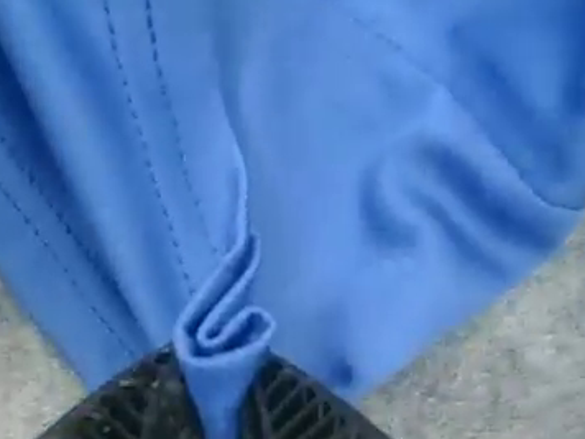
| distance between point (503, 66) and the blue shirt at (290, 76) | 1.7 inches |
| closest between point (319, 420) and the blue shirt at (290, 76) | point (319, 420) |
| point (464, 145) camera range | 6.0 inches |
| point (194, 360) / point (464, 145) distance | 2.8 inches |
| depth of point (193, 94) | 5.6 inches |
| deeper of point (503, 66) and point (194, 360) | point (503, 66) |
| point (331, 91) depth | 5.9 inches |
